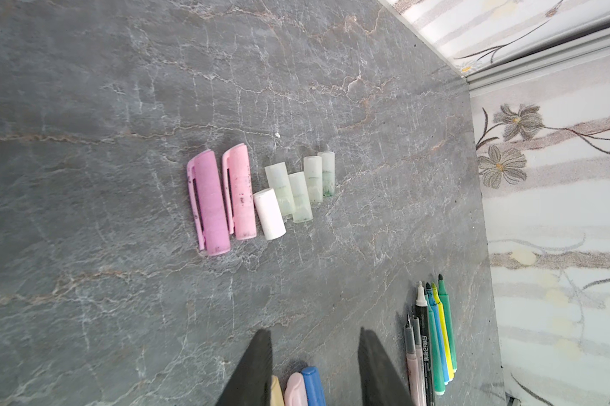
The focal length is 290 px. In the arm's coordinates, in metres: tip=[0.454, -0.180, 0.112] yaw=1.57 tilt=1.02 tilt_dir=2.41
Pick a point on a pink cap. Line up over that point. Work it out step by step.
Pink cap: at (202, 167)
Spot straight below the gripper: (315, 343)
Offset right in the image ≈ -0.002 m
Offset up in the image ≈ 0.073 m
Image right, in the arm's axes = (cos(yaw), sin(yaw)) = (cos(1.57), sin(1.57)) = (0.001, 1.000)
Image up, in the arm's axes = (-sin(yaw), cos(yaw)) = (-1.000, 0.001)
Move = offset right · image right + offset up · image up = -0.002 · (0.001, 1.000) + 0.073 · (-1.000, 0.001) = (-0.073, -0.002) m
Goal = tip + move = (0.454, -0.180) + (-0.073, -0.002) = (0.381, -0.182) m
Distance to move = √((-0.073)² + (-0.002)²) = 0.073 m
Lined up to begin with (within 0.02 m)? 0.073 ≥ 0.02, so no
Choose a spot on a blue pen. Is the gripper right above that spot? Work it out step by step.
Blue pen: at (428, 291)
Spot straight below the gripper: (315, 343)
Offset right in the image ≈ 0.311 m
Offset up in the image ≈ -0.023 m (measured parallel to the ground, though from here the point appears above the landing spot)
Image right, in the arm's axes = (cos(yaw), sin(yaw)) = (cos(1.57), sin(1.57)) = (0.001, 1.000)
Image up, in the arm's axes = (-sin(yaw), cos(yaw)) = (-1.000, 0.001)
Move = offset right · image right + offset up · image up = 0.311 · (0.001, 1.000) + (-0.023) · (-1.000, 0.001) = (0.023, 0.311) m
Goal = tip + move = (0.454, -0.180) + (0.023, 0.311) = (0.477, 0.131) m
Distance to move = √(0.023² + 0.311²) = 0.312 m
Lined up (within 0.02 m)? 0.312 ≥ 0.02, so no
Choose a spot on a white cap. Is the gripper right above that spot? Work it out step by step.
White cap: at (267, 206)
Spot straight below the gripper: (315, 343)
Offset right in the image ≈ 0.044 m (measured parallel to the ground, though from here the point appears left of the landing spot)
Offset up in the image ≈ 0.055 m
Image right, in the arm's axes = (cos(yaw), sin(yaw)) = (cos(1.57), sin(1.57)) = (0.001, 1.000)
Image up, in the arm's axes = (-sin(yaw), cos(yaw)) = (-1.000, 0.001)
Move = offset right · image right + offset up · image up = 0.044 · (0.001, 1.000) + 0.055 · (-1.000, 0.001) = (-0.055, 0.044) m
Goal = tip + move = (0.454, -0.180) + (-0.055, 0.044) = (0.399, -0.136) m
Distance to move = √((-0.055)² + 0.044²) = 0.070 m
Lined up (within 0.02 m)? 0.070 ≥ 0.02, so no
